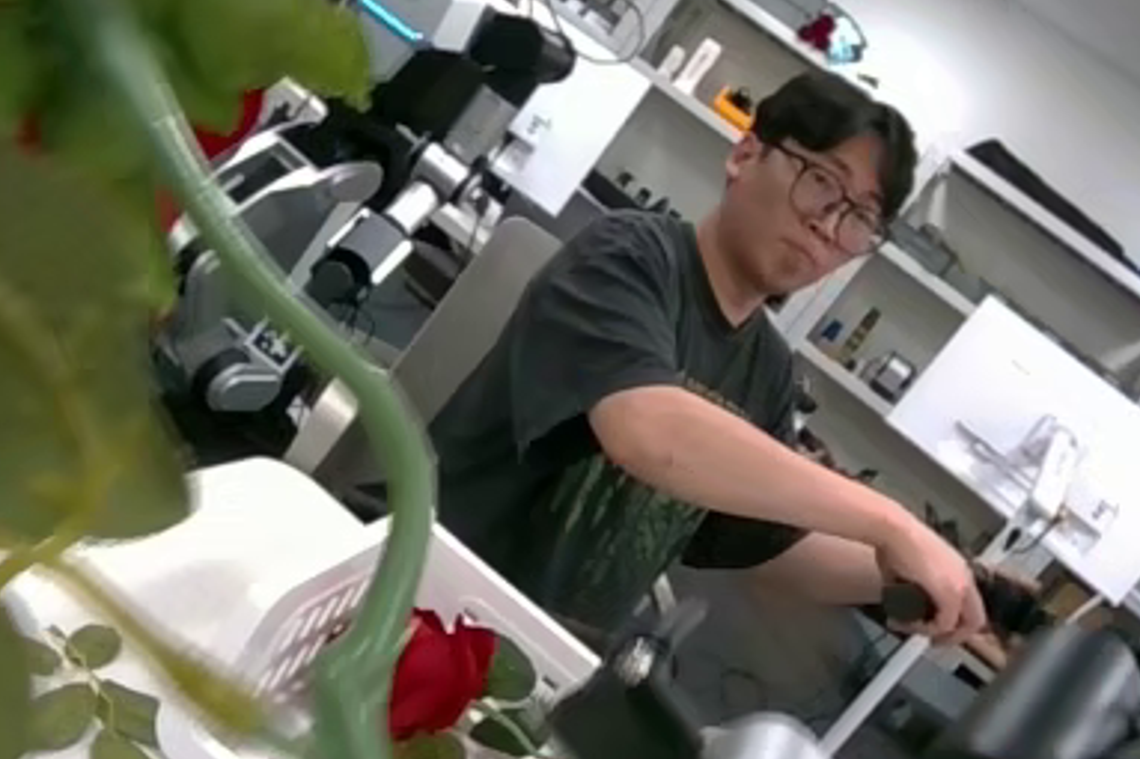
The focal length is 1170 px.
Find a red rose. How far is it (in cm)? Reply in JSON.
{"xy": [436, 677], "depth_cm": 73.0}
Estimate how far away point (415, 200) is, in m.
2.141
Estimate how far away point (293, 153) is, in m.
2.139
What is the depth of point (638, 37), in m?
5.883
